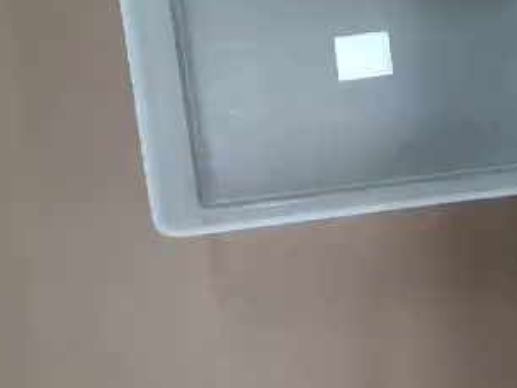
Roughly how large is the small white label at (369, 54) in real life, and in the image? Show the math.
True size: about 4.6 cm
Opposite edges: (335, 59), (389, 52)
Size in pixels = sqrt((389 - 335)^2 + (59 - 52)^2) = 54 px
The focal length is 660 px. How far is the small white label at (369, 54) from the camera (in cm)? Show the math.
Depth = focal length * true size / size in pixels = 660 * 4.6 / 54 = 56.2 cm
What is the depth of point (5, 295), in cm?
57.4
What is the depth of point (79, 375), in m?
0.581
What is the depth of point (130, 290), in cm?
57.3
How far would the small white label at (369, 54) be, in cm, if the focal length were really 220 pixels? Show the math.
Depth = focal length * true size / size in pixels = 220 * 4.6 / 54 = 18.7 cm
